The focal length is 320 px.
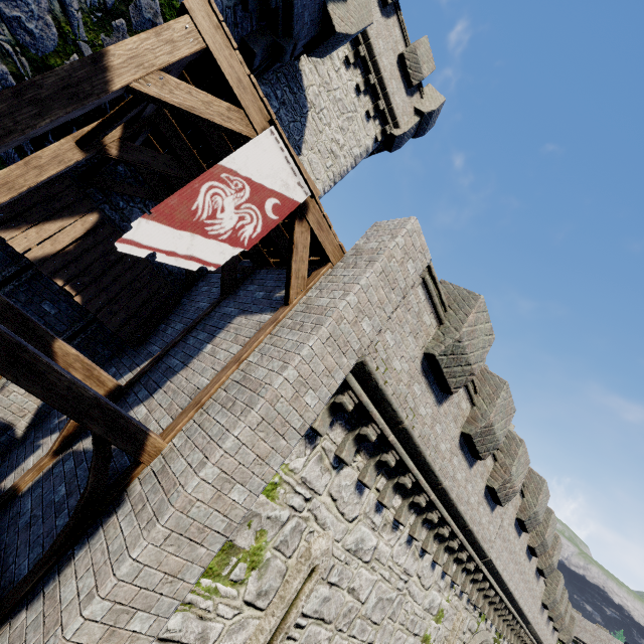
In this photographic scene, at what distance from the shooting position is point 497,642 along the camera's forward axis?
14180mm

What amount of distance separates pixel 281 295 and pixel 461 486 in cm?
698

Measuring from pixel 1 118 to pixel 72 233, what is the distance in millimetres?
4872

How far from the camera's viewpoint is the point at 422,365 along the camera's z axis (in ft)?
21.4

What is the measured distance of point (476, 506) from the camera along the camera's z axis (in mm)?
9359

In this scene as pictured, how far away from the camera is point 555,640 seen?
71.9 feet

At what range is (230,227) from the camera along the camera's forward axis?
4.42 m

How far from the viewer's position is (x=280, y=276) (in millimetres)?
6875

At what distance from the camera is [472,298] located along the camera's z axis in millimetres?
6879

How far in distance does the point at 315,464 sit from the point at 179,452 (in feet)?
7.72

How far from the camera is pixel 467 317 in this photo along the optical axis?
21.5 feet

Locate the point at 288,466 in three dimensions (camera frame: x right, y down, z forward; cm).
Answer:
(-54, 232, 517)

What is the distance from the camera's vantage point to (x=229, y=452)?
3889mm

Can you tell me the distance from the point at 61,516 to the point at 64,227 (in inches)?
248

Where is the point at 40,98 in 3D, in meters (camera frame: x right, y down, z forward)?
(-2.80, -2.23, 3.21)

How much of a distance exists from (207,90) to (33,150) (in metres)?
3.48

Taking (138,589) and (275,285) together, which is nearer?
(138,589)

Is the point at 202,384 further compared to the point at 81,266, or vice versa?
the point at 81,266

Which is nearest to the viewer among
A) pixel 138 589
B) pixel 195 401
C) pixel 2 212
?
pixel 138 589

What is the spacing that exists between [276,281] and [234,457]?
379 centimetres

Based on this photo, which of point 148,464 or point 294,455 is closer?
point 148,464

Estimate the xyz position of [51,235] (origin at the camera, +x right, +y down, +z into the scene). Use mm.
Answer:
(-6227, -1983, 7422)

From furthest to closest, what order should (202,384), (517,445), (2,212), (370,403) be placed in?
1. (517,445)
2. (2,212)
3. (370,403)
4. (202,384)
